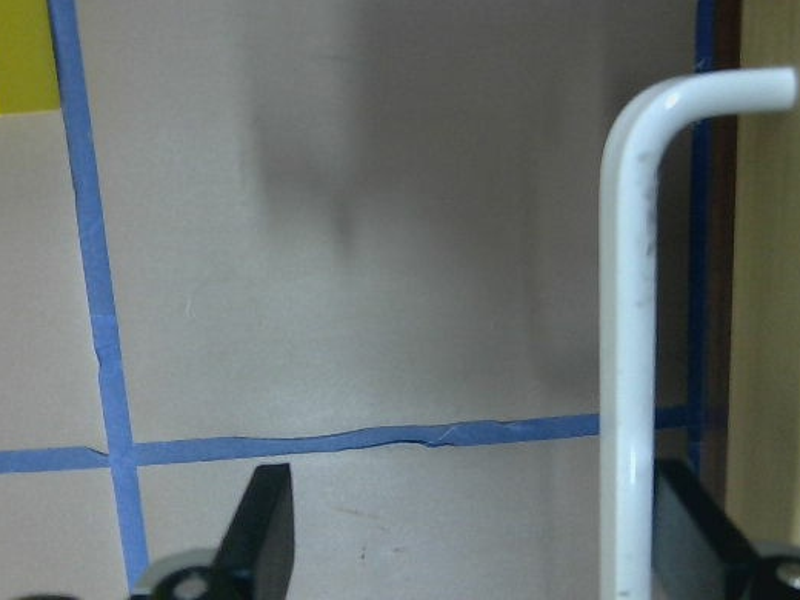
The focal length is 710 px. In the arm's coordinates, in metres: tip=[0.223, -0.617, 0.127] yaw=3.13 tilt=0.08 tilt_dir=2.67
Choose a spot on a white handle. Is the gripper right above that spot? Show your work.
White handle: pixel (679, 100)
Going straight down, the gripper lands at: (418, 326)
Gap right in the image ≈ 0.052 m
Gap up in the image ≈ 0.086 m
Image right, in the arm's axes = (cos(yaw), sin(yaw)) = (cos(3.13), sin(3.13)) = (-1.000, 0.012)
Image up, in the arm's axes = (-sin(yaw), cos(yaw)) = (-0.012, -1.000)
Move = gap right · image right + gap up · image up = 0.052 · (-1.000, 0.012) + 0.086 · (-0.012, -1.000) = (-0.053, -0.085) m
New position = tip + move = (0.223, -0.617) + (-0.053, -0.085) = (0.170, -0.702) m
Length of the move = √((-0.053)² + (-0.085)²) = 0.100 m
Lined up (within 0.02 m)? 0.100 ≥ 0.02, so no
